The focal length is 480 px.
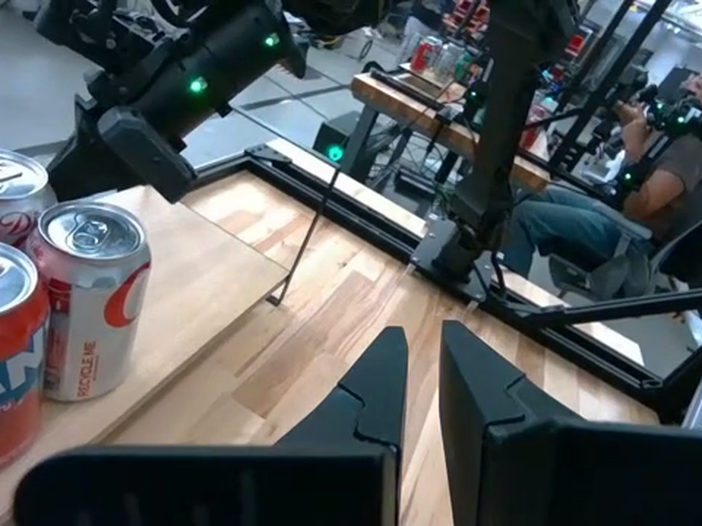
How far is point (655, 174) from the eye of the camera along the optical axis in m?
1.716

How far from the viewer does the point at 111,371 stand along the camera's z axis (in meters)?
0.315

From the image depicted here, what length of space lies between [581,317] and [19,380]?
2.153 feet

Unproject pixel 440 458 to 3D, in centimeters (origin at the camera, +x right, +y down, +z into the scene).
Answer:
(8.8, 19.1, 45.9)

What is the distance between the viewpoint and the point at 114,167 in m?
0.323

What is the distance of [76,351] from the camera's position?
0.282 meters

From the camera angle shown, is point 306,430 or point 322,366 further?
point 322,366

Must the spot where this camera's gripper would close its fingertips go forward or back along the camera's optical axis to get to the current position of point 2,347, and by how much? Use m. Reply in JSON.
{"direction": "forward", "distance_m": 0.103}

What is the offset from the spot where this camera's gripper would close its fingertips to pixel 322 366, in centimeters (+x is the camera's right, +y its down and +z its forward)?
(-4.3, 8.8, 38.7)

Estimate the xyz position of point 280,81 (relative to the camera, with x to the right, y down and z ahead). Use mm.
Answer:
(-634, -1635, 4278)

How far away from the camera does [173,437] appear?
1.219 feet

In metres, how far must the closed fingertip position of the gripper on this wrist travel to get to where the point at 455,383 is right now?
0.031

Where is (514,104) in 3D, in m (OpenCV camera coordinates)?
(0.183, -0.177, 0.524)

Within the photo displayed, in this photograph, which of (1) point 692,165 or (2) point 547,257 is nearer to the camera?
(1) point 692,165

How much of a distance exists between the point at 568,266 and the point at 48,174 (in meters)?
2.008

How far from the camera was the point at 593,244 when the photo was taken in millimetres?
1901

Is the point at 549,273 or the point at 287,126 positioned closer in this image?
the point at 549,273

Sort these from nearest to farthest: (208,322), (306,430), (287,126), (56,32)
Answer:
(306,430), (56,32), (208,322), (287,126)

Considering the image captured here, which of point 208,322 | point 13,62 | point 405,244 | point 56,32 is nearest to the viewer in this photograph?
point 56,32

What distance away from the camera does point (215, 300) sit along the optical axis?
44.5cm

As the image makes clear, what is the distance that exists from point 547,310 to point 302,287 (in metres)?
0.368

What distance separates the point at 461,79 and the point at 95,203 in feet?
6.473

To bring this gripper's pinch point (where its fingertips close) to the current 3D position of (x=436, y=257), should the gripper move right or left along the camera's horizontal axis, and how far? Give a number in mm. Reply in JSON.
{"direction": "right", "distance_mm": 119}

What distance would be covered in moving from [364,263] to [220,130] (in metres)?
2.681

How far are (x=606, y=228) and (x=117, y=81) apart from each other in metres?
1.978

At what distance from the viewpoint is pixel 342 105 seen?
4.447m

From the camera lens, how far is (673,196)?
5.704 feet
